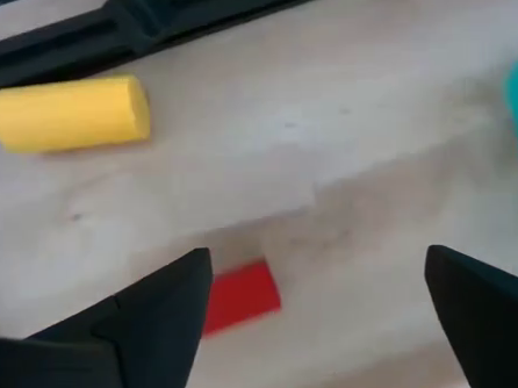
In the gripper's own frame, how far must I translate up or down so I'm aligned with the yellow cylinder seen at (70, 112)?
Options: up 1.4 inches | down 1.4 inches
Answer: up 1.4 inches
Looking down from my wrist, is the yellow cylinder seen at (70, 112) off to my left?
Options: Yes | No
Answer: Yes
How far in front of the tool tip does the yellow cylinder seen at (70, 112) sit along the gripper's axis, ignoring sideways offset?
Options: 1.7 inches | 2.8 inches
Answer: 2.8 inches
